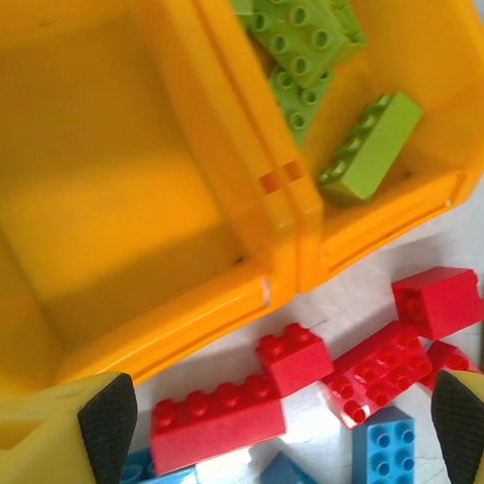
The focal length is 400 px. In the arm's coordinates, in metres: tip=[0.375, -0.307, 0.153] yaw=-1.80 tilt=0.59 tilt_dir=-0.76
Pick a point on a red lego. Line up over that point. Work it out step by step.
Red lego: at (296, 358)
Spot straight below the gripper: (216, 330)
Gap right in the image: about 0.041 m
Gap up in the image: about -0.018 m
Image right, in the arm's axes = (cos(yaw), sin(yaw)) = (cos(-1.80), sin(-1.80)) = (-0.227, -0.974)
Image up, in the arm's axes = (-sin(yaw), cos(yaw)) = (0.974, -0.227)
Move = gap right * image right + gap up * image up = 0.041 * (-0.227, -0.974) + (-0.018) * (0.974, -0.227) = (-0.027, -0.036) m
New position = tip + move = (0.375, -0.307) + (-0.027, -0.036) = (0.348, -0.343) m
Length of the move = sqrt((-0.027)^2 + (-0.036)^2) = 0.045 m
Lined up to begin with (within 0.02 m)? 0.045 >= 0.02, so no
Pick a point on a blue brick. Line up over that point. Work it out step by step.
Blue brick: at (383, 441)
Spot straight below the gripper: (216, 330)
Gap right in the image: about 0.099 m
Gap up in the image: about -0.073 m
Image right, in the arm's axes = (cos(yaw), sin(yaw)) = (cos(-1.80), sin(-1.80)) = (-0.227, -0.974)
Image up, in the arm's axes = (-sin(yaw), cos(yaw)) = (0.974, -0.227)
Move = gap right * image right + gap up * image up = 0.099 * (-0.227, -0.974) + (-0.073) * (0.974, -0.227) = (-0.094, -0.080) m
New position = tip + move = (0.375, -0.307) + (-0.094, -0.080) = (0.281, -0.387) m
Length of the move = sqrt((-0.094)^2 + (-0.080)^2) = 0.123 m
Lined up to begin with (within 0.02 m)? 0.123 >= 0.02, so no
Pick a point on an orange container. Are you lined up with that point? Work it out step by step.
Orange container: at (431, 50)
Spot straight below the gripper: (216, 330)
Gap right in the image: about 0.103 m
Gap up in the image: about 0.136 m
Image right, in the arm's axes = (cos(yaw), sin(yaw)) = (cos(-1.80), sin(-1.80)) = (-0.227, -0.974)
Image up, in the arm's axes = (-sin(yaw), cos(yaw)) = (0.974, -0.227)
Move = gap right * image right + gap up * image up = 0.103 * (-0.227, -0.974) + 0.136 * (0.974, -0.227) = (0.109, -0.131) m
New position = tip + move = (0.375, -0.307) + (0.109, -0.131) = (0.484, -0.438) m
Length of the move = sqrt(0.109^2 + (-0.131)^2) = 0.170 m
Lined up (within 0.02 m)? 0.170 >= 0.02, so no
